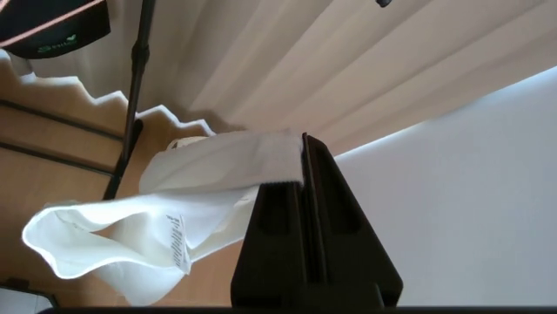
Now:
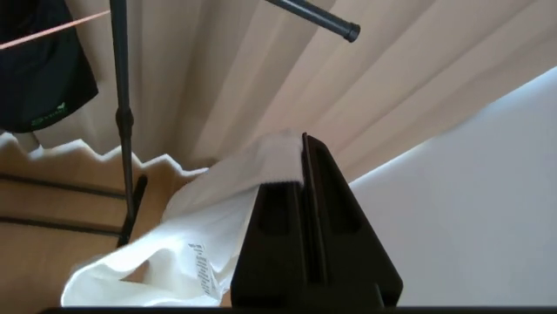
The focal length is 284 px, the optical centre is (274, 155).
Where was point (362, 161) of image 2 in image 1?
[355, 135]
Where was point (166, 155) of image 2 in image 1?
[162, 106]
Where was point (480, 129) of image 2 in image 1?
[472, 118]
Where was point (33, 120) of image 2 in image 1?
[40, 47]
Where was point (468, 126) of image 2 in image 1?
[461, 114]
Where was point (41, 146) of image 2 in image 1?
[33, 73]
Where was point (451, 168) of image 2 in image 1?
[438, 151]
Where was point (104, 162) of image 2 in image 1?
[97, 104]
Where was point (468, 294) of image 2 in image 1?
[432, 263]
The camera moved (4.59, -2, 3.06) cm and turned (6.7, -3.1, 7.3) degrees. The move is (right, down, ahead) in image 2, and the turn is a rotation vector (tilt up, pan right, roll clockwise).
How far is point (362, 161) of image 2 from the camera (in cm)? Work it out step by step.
In image 1: (355, 135)
Lens distortion: small
Corrected for the turn = (355, 135) rotated by (-6.7, 3.1, -7.3) degrees = (370, 157)
Disparity in x = 370 - 362 = 8 px, too small to triangulate
Estimated depth ~ 121.2 cm
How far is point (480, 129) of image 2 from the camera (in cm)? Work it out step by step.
In image 1: (472, 118)
Lens distortion: small
Corrected for the turn = (472, 118) rotated by (-6.7, 3.1, -7.3) degrees = (488, 124)
Disparity in x = 488 - 480 = 8 px, too small to triangulate
Estimated depth ~ 88.0 cm
